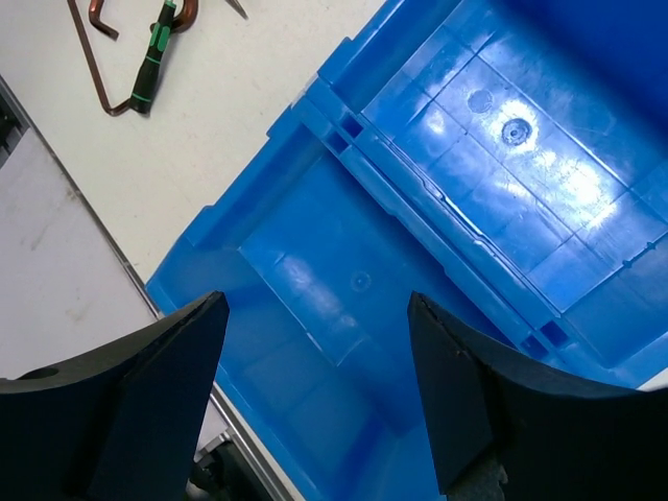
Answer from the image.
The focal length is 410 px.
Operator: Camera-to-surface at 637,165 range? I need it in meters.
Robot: around 0.253 metres
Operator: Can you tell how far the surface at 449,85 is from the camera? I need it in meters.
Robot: around 0.290 metres
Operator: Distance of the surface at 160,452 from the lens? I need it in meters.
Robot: around 0.094 metres
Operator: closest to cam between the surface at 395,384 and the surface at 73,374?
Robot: the surface at 73,374
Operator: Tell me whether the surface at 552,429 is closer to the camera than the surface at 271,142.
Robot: yes
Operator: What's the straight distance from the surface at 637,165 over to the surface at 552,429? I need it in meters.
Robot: around 0.268 metres
